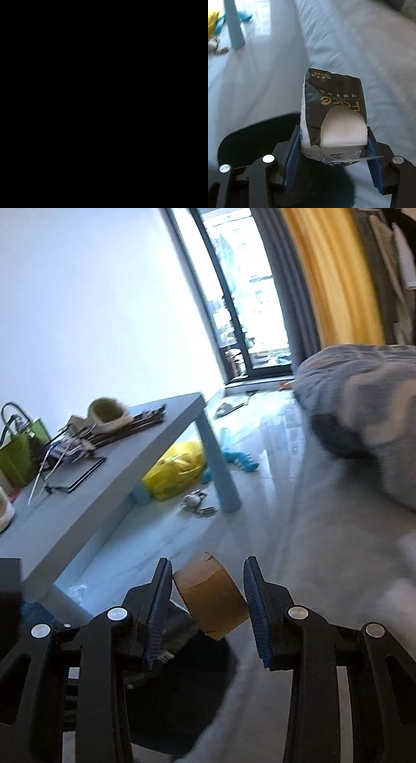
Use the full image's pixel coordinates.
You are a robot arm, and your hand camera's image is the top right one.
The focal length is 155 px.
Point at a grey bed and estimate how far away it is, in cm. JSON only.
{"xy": [384, 65], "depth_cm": 19.8}
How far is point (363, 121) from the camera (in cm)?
10.9
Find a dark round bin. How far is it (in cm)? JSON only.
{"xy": [323, 192], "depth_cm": 38.5}
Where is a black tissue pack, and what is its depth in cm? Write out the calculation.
Location: (333, 110)
Endpoints: (300, 120), (365, 110)
Size in pixels = sqrt((365 - 300)^2 + (120 - 110)^2) = 66 px
Physical size: about 4.9 cm
Distance = focal length * physical size / size in pixels = 155 * 4.9 / 66 = 11.5 cm
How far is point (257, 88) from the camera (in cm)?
59.9
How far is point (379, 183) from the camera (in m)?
0.066
